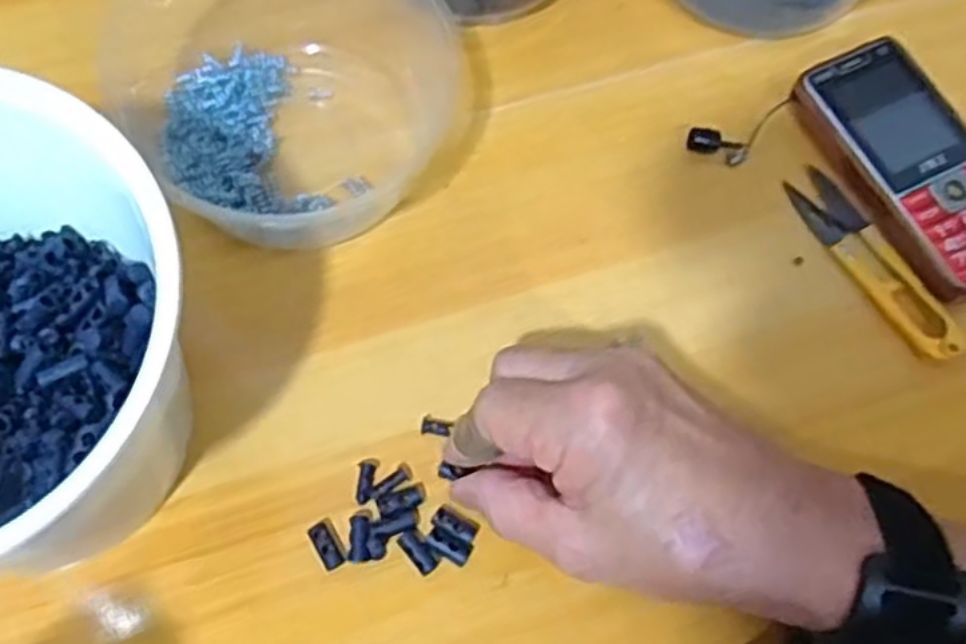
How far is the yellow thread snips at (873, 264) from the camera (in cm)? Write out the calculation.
Edges: (805, 171), (962, 353)
True size: about 10.7 cm
Size in the image = sqrt((962 - 805)^2 + (353 - 171)^2) = 240 px
Focal length: about 890 px
Distance = focal length * true size / size in the image = 890 * 10.7 / 240 = 39.7 cm
